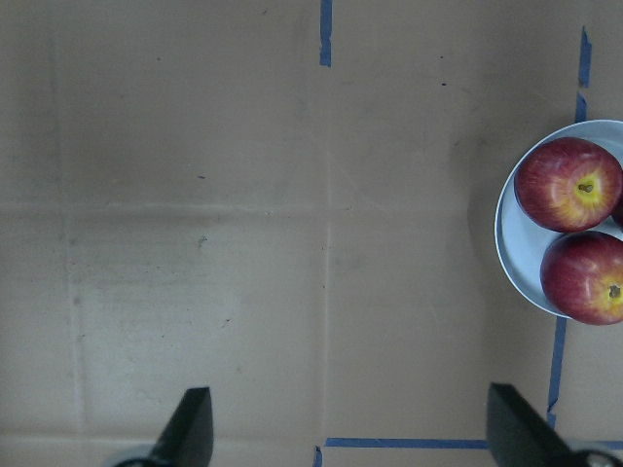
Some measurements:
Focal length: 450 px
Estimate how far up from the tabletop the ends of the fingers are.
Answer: ~27.6 cm
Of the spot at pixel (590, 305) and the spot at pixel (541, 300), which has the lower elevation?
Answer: the spot at pixel (541, 300)
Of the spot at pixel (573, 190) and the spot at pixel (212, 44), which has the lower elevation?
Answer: the spot at pixel (212, 44)
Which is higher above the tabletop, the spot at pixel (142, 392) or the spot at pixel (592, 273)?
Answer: the spot at pixel (592, 273)
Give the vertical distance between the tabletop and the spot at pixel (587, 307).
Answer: ~6.3 cm
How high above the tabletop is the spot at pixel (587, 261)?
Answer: ~6.0 cm
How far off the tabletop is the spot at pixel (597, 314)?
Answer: ~6.5 cm
